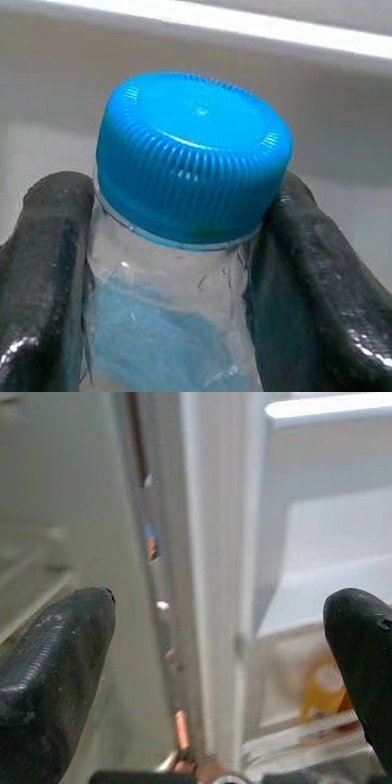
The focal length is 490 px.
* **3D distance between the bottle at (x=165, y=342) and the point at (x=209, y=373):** 13 mm
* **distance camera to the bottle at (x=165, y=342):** 93 mm
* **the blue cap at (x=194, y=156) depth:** 70 mm
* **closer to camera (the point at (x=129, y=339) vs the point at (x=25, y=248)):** The point at (x=25, y=248)
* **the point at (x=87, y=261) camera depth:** 82 mm
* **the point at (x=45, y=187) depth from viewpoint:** 81 mm
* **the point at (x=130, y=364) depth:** 97 mm
